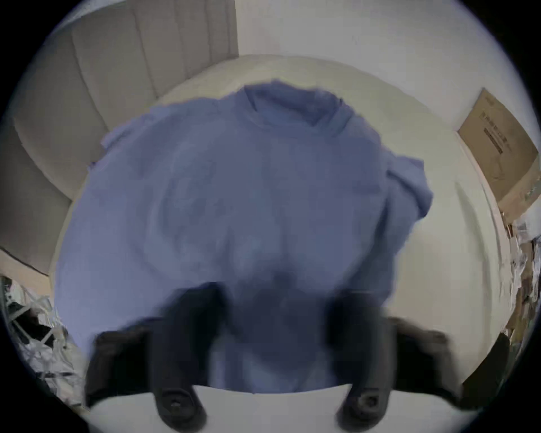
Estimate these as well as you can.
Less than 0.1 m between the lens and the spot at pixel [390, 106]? No
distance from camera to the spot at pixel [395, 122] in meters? Approx. 0.224 m
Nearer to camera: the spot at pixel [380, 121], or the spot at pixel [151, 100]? The spot at pixel [380, 121]
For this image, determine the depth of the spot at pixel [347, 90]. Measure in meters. Approx. 0.273 m
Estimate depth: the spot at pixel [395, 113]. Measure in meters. Approx. 0.249 m
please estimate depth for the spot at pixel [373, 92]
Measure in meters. Approx. 0.309 m
